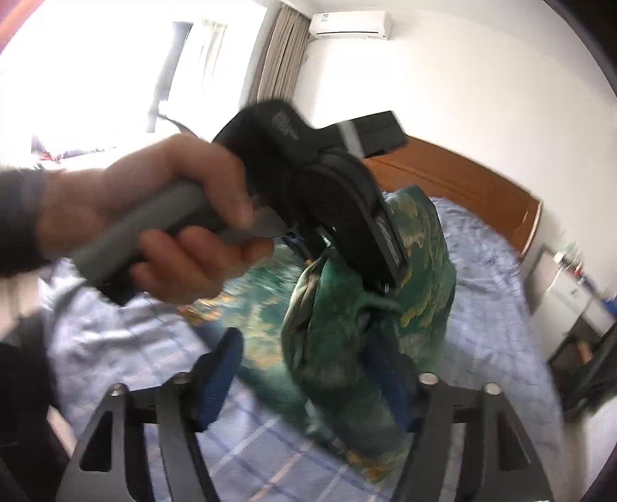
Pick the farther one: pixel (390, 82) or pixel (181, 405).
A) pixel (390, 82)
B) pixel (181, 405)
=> A
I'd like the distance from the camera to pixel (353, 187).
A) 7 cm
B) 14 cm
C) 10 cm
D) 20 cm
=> C
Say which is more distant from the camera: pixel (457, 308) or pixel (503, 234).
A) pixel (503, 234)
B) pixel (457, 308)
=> A
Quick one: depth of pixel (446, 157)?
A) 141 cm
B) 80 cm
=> A
